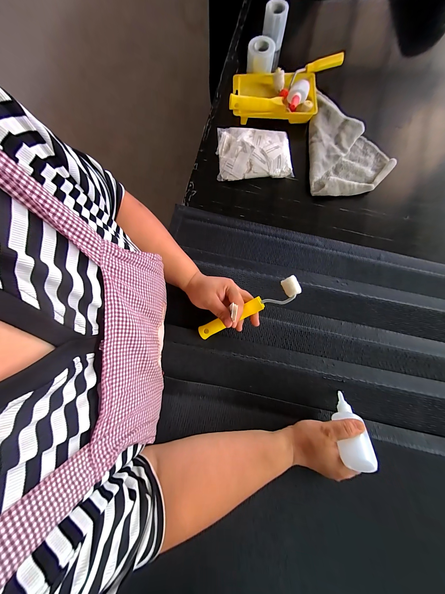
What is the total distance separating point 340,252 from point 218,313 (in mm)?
321

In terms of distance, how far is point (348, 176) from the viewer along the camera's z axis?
480 millimetres

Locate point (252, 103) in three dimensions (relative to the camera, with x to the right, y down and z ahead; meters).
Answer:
(0.070, -0.451, 0.469)

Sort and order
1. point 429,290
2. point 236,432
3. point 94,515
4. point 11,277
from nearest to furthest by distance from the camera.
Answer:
1. point 11,277
2. point 94,515
3. point 236,432
4. point 429,290

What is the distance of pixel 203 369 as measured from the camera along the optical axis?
38.7 cm

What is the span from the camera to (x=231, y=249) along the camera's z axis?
0.457 m

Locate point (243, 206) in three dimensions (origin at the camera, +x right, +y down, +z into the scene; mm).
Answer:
(51, -219, 486)

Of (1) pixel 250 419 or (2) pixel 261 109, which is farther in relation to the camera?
(2) pixel 261 109

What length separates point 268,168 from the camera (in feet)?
1.527

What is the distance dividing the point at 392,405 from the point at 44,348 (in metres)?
0.543

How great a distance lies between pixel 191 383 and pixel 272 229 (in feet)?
1.232

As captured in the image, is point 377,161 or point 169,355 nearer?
point 169,355

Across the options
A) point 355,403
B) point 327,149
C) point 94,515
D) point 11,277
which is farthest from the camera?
point 327,149

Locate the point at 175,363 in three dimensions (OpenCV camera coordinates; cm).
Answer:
(-8.9, 12.6, 38.2)

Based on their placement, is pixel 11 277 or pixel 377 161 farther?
pixel 377 161

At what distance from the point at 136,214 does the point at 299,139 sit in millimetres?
472

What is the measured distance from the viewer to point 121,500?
212 millimetres

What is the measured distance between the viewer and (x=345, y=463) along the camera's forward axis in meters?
0.292

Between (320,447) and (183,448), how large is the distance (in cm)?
20.8

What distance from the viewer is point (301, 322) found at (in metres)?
0.418

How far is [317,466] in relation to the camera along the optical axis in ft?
0.995

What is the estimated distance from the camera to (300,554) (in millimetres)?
349

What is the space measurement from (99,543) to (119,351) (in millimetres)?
171
